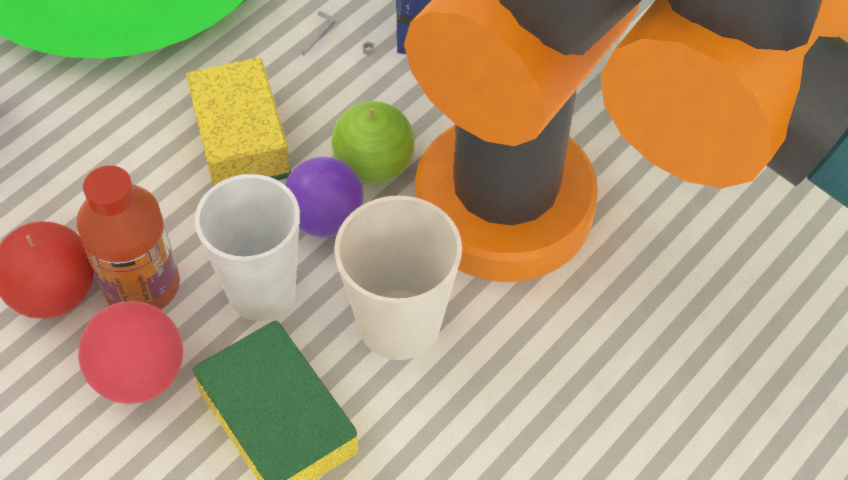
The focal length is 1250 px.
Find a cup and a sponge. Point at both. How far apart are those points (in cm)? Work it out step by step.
Cup: at (398, 266), depth ≈ 85.7 cm
Sponge: at (239, 121), depth ≈ 91.3 cm
Difference across the image ≈ 15.7 cm
Depth difference = 91.3 - 85.7 = 5.6 cm
Distance = √(difference across the image² + depth difference²) = √(15.7² + 5.6²) = 16.7 cm
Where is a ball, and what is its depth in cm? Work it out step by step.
Location: (130, 352)
Edges: (78, 352), (182, 352)
Apparent span = 182 - 78 = 104 px
Physical span ≈ 6.5 cm
Depth = focal length · physical span / apparent span = 1250 · 6.5 / 104 = 78.1 cm
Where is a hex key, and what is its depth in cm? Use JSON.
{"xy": [321, 32], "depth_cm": 101.0}
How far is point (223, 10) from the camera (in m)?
1.00
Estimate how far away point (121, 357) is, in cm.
78.2
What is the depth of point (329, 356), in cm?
85.2
